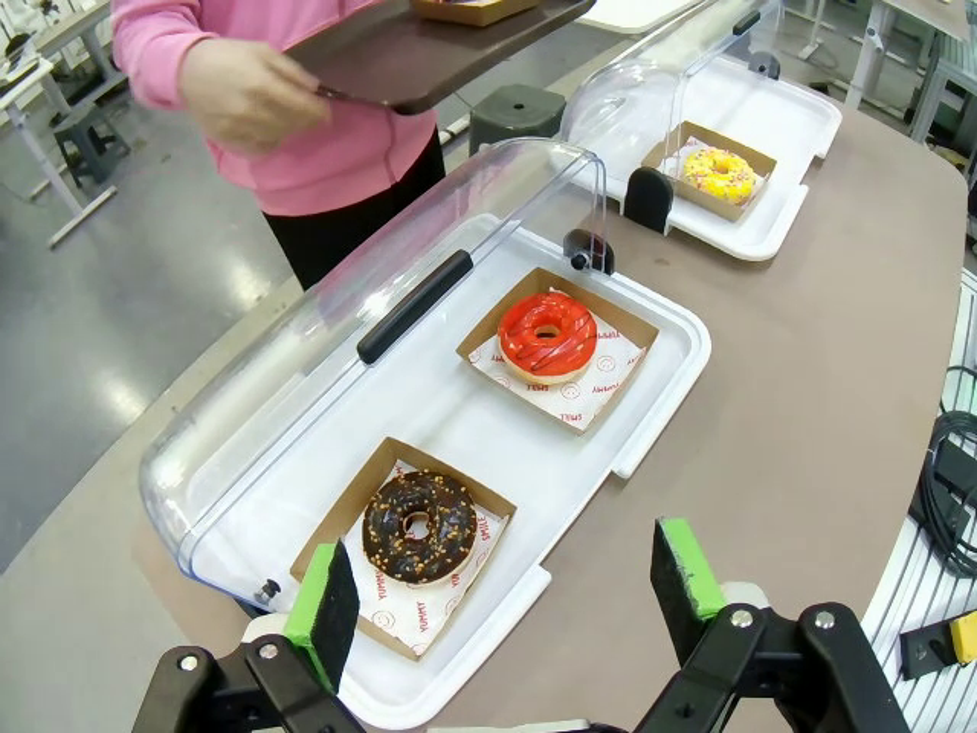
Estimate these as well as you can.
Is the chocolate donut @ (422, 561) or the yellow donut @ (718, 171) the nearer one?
chocolate donut

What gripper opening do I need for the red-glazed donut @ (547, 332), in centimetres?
8.8

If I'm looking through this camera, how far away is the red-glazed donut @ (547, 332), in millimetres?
513

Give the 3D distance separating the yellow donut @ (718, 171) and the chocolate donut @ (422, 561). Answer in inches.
21.9

